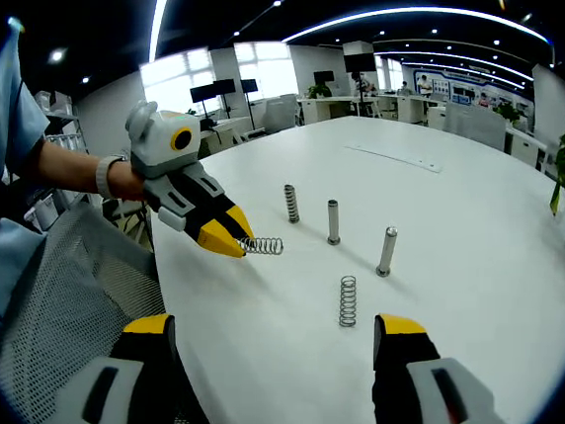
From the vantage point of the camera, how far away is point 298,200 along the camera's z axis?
14.80 inches

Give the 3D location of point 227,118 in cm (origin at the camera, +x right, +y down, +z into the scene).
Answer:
(-122.1, -213.9, 427.2)

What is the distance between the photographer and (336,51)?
492.2cm

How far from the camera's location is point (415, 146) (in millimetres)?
557

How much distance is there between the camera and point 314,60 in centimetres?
476.5

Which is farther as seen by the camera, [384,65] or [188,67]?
[384,65]

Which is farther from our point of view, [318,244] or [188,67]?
[188,67]

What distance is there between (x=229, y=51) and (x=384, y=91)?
4.660 metres

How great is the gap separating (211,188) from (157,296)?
0.680 ft

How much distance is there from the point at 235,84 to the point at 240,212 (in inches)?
197.57

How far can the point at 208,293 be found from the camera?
0.225m

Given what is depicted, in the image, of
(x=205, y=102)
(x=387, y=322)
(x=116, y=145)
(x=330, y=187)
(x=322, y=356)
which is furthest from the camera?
(x=205, y=102)

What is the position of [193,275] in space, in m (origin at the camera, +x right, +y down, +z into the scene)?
(-0.120, 0.085, 0.253)

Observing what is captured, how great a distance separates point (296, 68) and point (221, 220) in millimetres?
5916

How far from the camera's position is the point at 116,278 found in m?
0.224

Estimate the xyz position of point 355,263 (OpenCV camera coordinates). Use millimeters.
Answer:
(86, 60, 230)

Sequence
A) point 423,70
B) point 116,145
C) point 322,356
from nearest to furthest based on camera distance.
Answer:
point 322,356 < point 116,145 < point 423,70

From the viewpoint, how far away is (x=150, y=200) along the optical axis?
19.1 centimetres

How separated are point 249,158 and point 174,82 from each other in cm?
444.9

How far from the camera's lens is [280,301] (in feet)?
0.666

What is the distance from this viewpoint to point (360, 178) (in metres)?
0.414

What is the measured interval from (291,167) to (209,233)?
0.368 metres

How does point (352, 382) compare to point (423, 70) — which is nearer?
point (352, 382)
